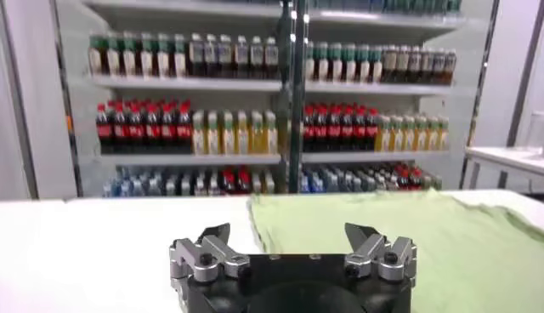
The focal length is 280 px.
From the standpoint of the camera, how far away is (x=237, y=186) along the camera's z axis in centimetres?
145.3

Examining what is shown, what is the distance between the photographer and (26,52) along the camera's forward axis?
5.547 feet

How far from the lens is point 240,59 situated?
1347mm

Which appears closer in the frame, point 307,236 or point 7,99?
point 307,236

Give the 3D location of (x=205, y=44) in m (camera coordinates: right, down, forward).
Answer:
(-0.311, -0.540, 1.300)

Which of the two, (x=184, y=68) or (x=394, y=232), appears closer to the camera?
(x=394, y=232)

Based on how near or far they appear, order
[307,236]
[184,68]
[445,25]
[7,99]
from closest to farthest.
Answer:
[307,236] → [184,68] → [445,25] → [7,99]

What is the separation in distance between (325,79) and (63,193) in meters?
1.909

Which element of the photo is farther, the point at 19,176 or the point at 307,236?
the point at 19,176

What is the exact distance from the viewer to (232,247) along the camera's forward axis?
0.491 metres

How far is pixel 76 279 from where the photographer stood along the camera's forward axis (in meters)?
0.397

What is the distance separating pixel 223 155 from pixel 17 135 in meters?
1.456

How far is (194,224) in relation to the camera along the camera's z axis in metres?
0.561

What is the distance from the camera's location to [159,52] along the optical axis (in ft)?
4.195

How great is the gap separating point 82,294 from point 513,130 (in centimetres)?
307.9

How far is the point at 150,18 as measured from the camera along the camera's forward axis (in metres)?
1.432

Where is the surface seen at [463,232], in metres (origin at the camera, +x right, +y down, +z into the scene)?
(0.392, 0.146, 0.569)

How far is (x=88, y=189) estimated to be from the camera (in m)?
1.296

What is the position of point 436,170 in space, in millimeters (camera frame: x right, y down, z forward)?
(1003, 58, 1701)

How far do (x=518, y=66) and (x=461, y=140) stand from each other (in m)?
1.380

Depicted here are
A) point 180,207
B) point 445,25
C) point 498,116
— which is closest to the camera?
point 180,207

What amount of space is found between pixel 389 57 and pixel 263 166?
89.7cm

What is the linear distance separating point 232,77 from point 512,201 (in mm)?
1166
